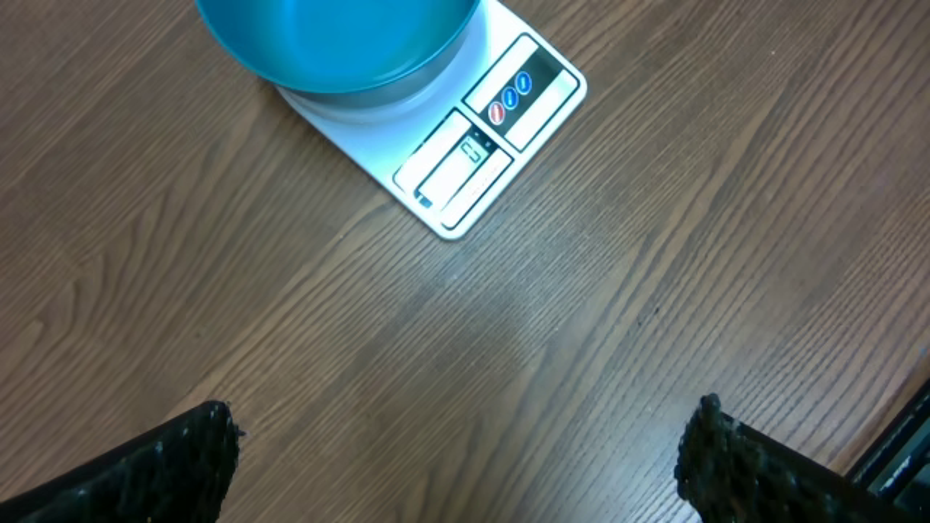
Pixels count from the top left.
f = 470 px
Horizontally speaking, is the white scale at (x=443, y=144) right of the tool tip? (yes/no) No.
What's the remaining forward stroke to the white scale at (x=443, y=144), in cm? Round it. Roughly 26 cm.
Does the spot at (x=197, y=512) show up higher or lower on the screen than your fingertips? Lower.
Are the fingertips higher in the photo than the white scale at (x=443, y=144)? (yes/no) No.
